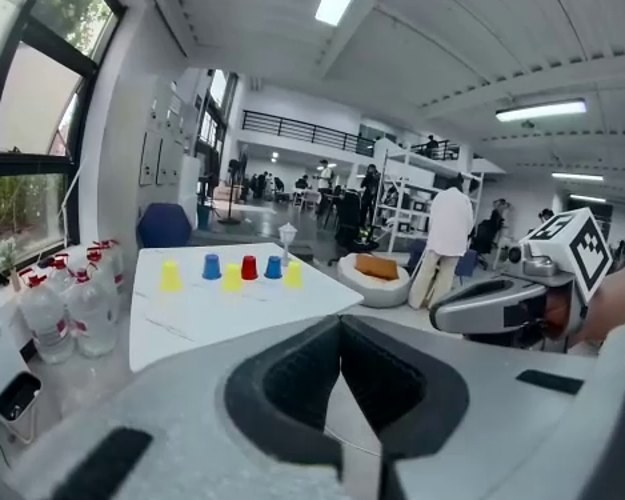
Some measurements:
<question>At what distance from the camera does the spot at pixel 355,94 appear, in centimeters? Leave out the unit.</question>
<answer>248.6</answer>
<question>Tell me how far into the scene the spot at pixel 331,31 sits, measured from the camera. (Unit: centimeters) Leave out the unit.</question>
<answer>144.2</answer>
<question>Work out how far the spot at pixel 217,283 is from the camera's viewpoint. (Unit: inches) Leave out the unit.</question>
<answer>27.3</answer>
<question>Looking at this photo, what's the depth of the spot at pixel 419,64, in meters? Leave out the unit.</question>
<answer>1.617</answer>
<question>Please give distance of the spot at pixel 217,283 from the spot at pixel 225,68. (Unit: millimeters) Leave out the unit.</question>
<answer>3119</answer>
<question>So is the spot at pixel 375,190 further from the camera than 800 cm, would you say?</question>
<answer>nope</answer>
